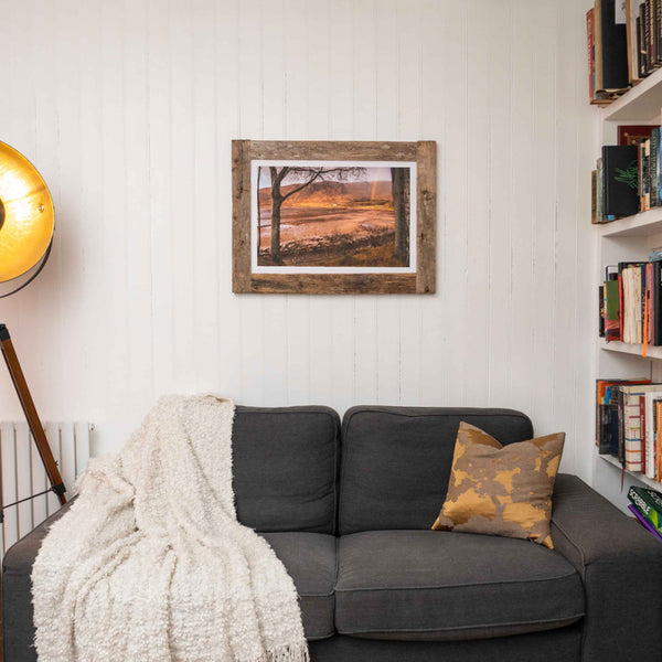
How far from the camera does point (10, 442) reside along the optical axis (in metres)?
2.53

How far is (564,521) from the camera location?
2031 mm

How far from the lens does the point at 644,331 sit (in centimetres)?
218

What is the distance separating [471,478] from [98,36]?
2382mm

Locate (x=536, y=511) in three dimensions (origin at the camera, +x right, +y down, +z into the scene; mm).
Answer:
(713, 625, 2062)

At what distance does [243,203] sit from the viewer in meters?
2.58

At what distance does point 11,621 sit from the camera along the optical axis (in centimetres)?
178

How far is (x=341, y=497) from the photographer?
232 cm

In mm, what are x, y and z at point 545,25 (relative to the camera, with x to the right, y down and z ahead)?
(936, -1331, 2598)

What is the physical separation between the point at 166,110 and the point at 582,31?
1.85 metres

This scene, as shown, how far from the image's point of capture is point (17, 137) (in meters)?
2.58

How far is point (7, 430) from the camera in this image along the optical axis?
99.4 inches

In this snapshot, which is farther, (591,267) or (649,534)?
(591,267)

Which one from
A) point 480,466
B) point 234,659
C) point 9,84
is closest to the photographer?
point 234,659

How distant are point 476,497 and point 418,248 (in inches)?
42.2

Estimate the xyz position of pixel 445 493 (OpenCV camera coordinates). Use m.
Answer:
(0.44, 0.62, 2.28)

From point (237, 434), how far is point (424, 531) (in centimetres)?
80

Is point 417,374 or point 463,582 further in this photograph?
point 417,374

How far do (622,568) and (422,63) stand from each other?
2.10 meters

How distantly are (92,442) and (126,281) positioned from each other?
728mm

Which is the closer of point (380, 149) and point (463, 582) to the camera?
point (463, 582)

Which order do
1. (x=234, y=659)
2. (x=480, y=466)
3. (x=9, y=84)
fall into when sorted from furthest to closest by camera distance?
(x=9, y=84), (x=480, y=466), (x=234, y=659)

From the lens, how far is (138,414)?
8.68 feet
